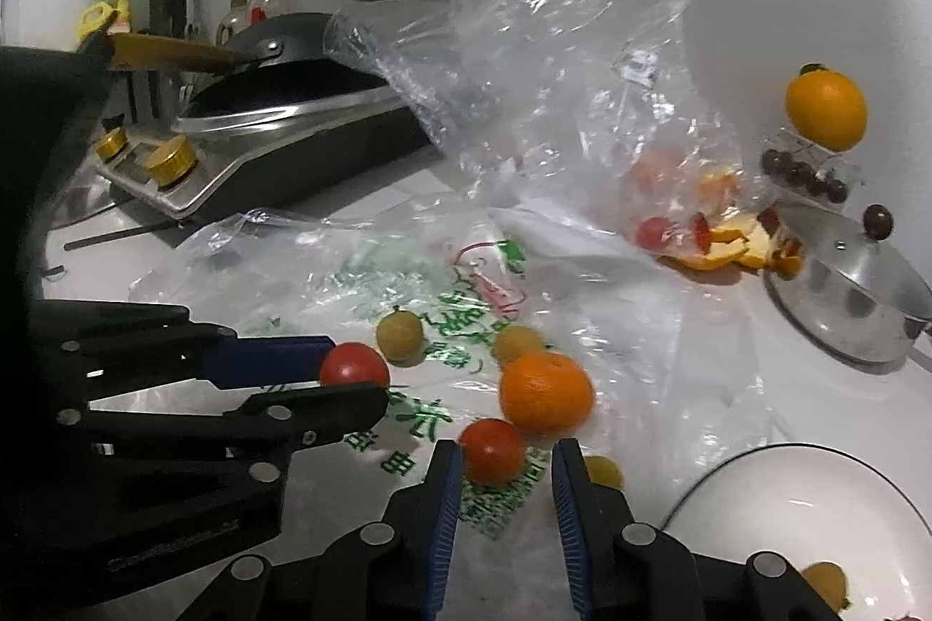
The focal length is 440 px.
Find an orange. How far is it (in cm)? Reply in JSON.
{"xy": [546, 389], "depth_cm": 17.2}
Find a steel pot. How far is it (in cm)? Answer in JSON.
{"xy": [845, 284], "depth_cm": 22.9}
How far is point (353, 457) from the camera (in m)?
0.175
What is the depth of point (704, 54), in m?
0.418
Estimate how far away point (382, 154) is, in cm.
40.6
